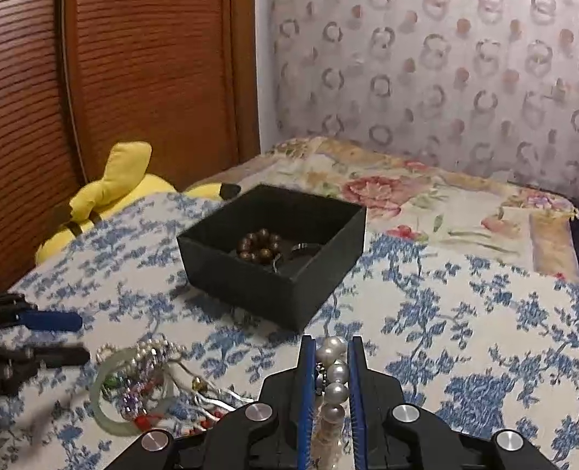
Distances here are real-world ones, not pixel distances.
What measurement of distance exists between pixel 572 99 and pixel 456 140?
0.799 meters

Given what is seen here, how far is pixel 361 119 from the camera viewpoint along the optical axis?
2.064 m

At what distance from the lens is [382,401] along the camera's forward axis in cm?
8.1

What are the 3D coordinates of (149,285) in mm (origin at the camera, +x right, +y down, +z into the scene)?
(-145, 49, 325)

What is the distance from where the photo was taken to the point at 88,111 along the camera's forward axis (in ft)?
2.641

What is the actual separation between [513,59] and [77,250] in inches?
82.45

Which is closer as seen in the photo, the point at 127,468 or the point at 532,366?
the point at 127,468

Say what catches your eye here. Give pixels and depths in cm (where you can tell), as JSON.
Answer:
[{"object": "black open box", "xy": [278, 272]}, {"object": "white pearl necklace", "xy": [333, 377]}, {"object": "flowered blanket", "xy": [415, 191], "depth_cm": 113.7}, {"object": "brown bead bracelet", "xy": [259, 245]}]

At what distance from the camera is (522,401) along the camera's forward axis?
171mm

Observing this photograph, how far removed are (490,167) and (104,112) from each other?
6.553ft

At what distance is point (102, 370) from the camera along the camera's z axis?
0.226 m

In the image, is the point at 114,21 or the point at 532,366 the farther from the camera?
the point at 114,21

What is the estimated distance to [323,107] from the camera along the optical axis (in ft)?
7.059

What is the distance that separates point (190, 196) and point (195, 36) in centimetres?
91.3

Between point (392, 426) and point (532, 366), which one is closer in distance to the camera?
point (392, 426)

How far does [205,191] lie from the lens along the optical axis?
812mm

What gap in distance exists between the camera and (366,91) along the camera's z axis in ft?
6.433

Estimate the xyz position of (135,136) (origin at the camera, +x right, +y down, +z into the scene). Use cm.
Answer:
(-50.9, -32.6, 99.0)
